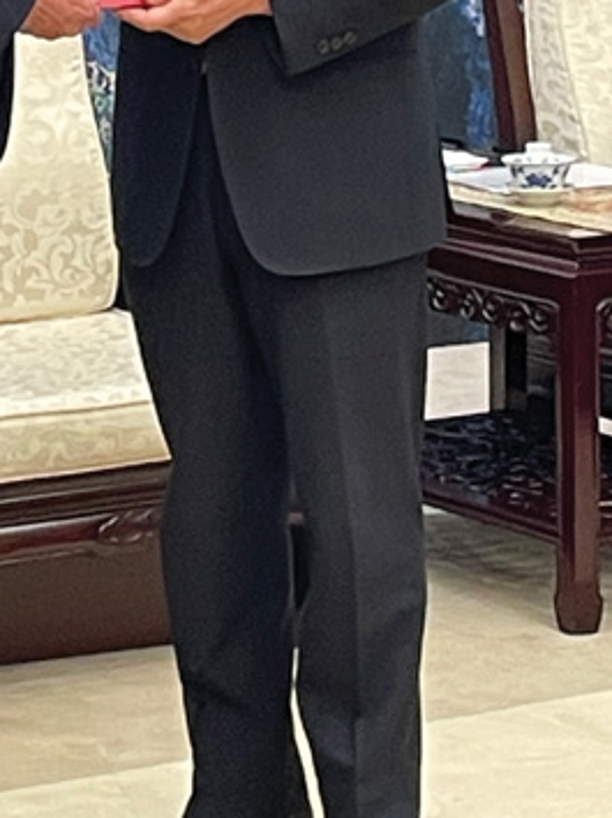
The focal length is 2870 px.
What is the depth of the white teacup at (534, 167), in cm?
481.6
